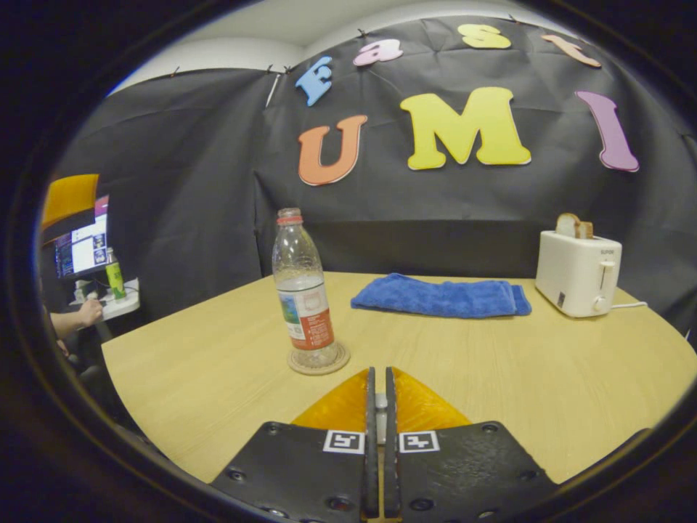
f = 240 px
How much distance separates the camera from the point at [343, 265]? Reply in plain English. The depth of the point at [343, 265] is 88.8 cm.
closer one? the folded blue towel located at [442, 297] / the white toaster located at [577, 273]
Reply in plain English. Of the folded blue towel located at [442, 297] and the white toaster located at [577, 273], the camera is closer to the white toaster.
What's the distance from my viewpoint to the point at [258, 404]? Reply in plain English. The point at [258, 404] sits 21.2 cm from the camera.
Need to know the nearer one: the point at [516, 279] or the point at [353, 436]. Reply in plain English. Comparing how far the point at [516, 279] and the point at [353, 436] are from the camera, the nearer is the point at [353, 436].
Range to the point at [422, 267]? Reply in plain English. From the viewpoint of this photo, the point at [422, 267] is 73.3 cm away.
